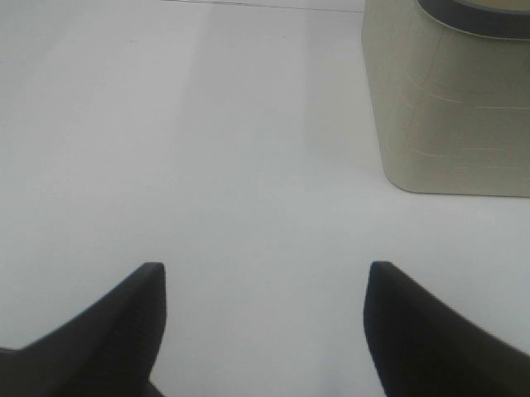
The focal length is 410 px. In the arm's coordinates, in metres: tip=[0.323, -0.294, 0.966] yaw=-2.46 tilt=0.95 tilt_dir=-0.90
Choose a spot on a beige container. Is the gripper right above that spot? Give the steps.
Beige container: at (447, 124)
Going straight down, the gripper lands: below the image
Offset right in the image: about 0.161 m
Offset up in the image: about 0.197 m
Image right, in the arm's axes = (cos(yaw), sin(yaw)) = (cos(-2.46), sin(-2.46)) = (-0.777, -0.630)
Image up, in the arm's axes = (-sin(yaw), cos(yaw)) = (0.630, -0.777)
Move = offset right * image right + offset up * image up = 0.161 * (-0.777, -0.630) + 0.197 * (0.630, -0.777) = (-0.001, -0.254) m
Goal = tip + move = (0.323, -0.294) + (-0.001, -0.254) = (0.322, -0.548) m
Length of the move = sqrt((-0.001)^2 + (-0.254)^2) = 0.254 m
Lined up (within 0.02 m)? 0.254 >= 0.02, so no
